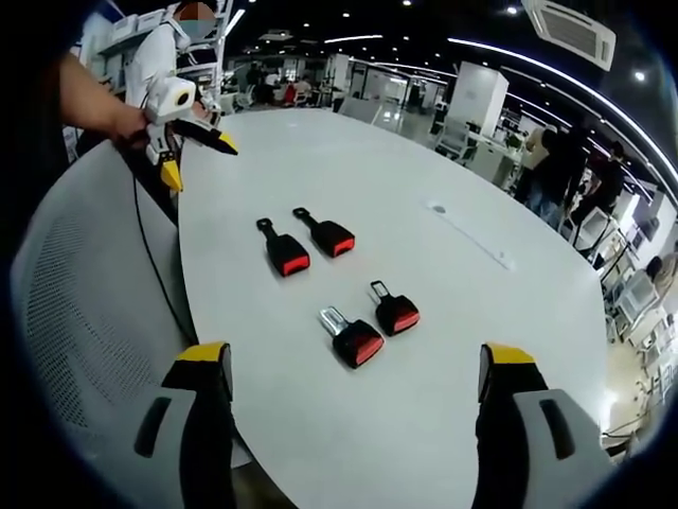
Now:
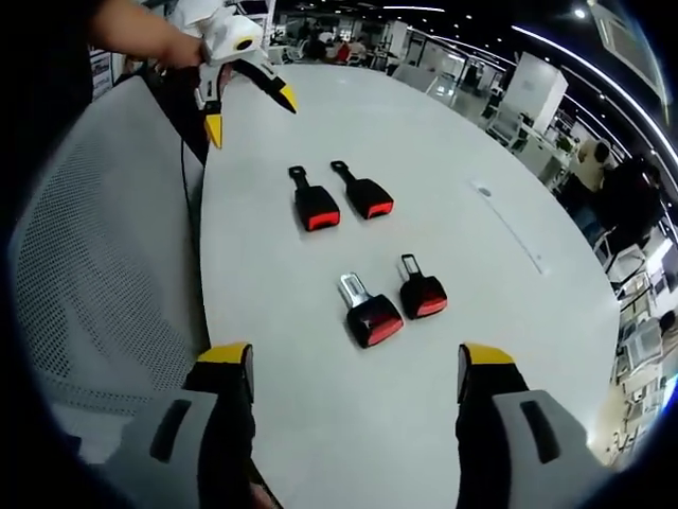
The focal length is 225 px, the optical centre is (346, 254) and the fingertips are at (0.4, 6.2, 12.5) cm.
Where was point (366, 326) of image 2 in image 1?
[352, 349]
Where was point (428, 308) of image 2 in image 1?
[403, 322]
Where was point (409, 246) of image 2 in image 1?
[376, 273]
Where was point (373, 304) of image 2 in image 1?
[353, 329]
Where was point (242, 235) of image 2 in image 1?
[224, 288]
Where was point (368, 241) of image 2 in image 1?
[338, 276]
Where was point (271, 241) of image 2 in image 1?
[252, 290]
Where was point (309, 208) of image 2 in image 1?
[281, 256]
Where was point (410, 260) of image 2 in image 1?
[379, 285]
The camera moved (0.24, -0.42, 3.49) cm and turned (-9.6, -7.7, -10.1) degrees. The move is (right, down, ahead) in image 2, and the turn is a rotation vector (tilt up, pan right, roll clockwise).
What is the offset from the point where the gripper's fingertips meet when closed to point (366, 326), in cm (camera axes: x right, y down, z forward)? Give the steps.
In image 1: (352, 349)
Lens distortion: too large to triangulate
Depth ≈ 22.9 cm
Right of the camera ≈ 2.2 cm
Down from the camera ≈ 7.7 cm
From the fingertips = (right, down, depth) − fingertips = (2.2, 7.7, 22.9) − (0.4, 6.2, 12.5) = (1.8, 1.5, 10.4) cm
Would closing now pinch that exact spot? no
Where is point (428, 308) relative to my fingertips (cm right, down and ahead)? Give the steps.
In image 1: (403, 322)
Lens distortion: too large to triangulate
Depth ≈ 25.7 cm
Right of the camera ≈ 10.1 cm
Down from the camera ≈ 6.6 cm
From the fingertips = (right, down, depth) − fingertips = (10.1, 6.6, 25.7) − (0.4, 6.2, 12.5) = (9.7, 0.4, 13.2) cm
Would closing now pinch that exact spot? no
